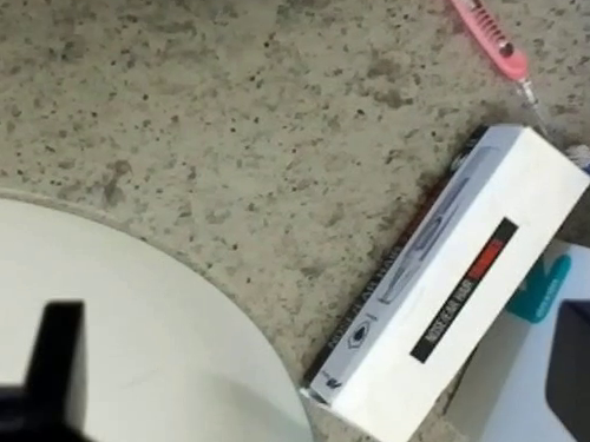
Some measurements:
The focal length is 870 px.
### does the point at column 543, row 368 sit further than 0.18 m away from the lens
Yes

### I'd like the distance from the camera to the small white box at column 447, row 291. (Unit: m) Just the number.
0.423

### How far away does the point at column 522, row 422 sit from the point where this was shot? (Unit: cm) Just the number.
40.9

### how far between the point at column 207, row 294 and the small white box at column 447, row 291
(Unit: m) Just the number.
0.113

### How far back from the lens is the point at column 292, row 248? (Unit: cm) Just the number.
43.2

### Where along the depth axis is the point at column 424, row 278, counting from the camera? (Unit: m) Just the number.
0.418

